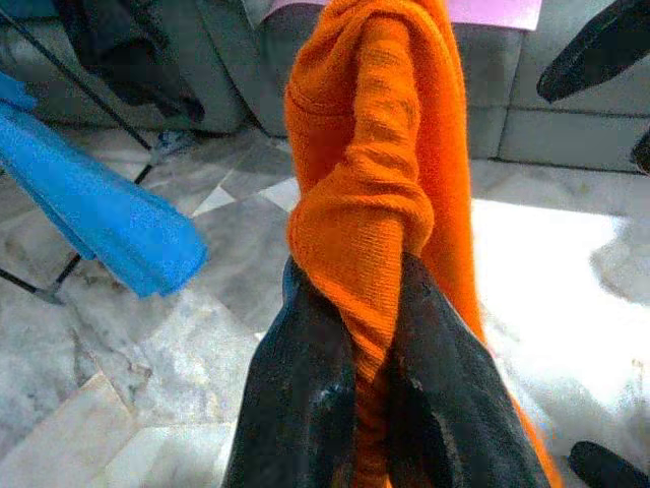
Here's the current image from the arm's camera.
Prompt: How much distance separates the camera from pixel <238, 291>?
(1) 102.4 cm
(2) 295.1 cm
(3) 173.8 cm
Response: 1

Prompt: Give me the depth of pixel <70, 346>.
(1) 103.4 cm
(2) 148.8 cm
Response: 1

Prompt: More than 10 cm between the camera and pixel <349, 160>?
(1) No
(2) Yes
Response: 1

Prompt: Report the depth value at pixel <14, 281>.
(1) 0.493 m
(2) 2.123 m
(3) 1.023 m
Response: 3

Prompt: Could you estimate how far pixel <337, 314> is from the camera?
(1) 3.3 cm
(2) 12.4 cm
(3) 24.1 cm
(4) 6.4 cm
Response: 4

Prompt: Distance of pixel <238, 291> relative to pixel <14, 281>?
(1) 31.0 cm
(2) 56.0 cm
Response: 2

